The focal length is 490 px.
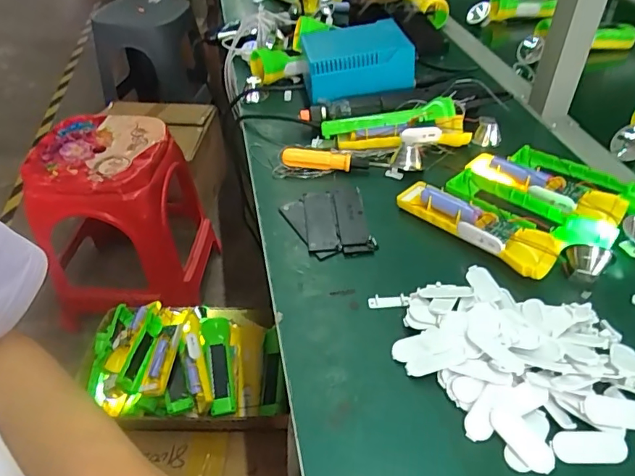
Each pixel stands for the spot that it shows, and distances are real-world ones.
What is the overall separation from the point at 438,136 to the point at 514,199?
0.447 ft

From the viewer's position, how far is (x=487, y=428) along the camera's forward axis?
344 millimetres

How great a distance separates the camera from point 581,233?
1.550ft

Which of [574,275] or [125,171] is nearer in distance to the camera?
[574,275]

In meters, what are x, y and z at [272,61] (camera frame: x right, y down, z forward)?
(-0.068, -0.270, 0.743)

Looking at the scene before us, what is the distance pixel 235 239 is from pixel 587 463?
4.691 ft

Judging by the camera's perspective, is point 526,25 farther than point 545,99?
Yes

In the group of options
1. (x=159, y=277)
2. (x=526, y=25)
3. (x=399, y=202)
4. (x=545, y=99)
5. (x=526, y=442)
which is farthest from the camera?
(x=159, y=277)

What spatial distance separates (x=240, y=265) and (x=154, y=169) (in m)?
0.56

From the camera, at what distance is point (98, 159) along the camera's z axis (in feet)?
3.84

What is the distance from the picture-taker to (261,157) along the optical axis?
24.27 inches

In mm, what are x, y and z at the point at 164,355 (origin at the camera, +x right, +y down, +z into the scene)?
(-262, 200, 830)

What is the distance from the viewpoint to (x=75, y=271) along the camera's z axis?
1.69m

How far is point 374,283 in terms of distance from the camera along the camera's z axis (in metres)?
0.45

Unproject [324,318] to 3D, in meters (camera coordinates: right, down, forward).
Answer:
(0.006, 0.072, 0.429)

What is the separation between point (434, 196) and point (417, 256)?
2.85 inches

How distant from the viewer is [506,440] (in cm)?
33.8

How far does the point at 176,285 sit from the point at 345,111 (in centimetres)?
80.4

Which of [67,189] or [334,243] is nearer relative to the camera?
[334,243]

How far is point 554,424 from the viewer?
1.125 feet

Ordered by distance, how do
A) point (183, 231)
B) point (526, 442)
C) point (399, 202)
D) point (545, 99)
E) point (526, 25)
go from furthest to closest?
point (183, 231) > point (526, 25) > point (545, 99) > point (399, 202) > point (526, 442)

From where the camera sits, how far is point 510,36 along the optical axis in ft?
3.44

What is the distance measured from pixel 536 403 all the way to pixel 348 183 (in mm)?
312
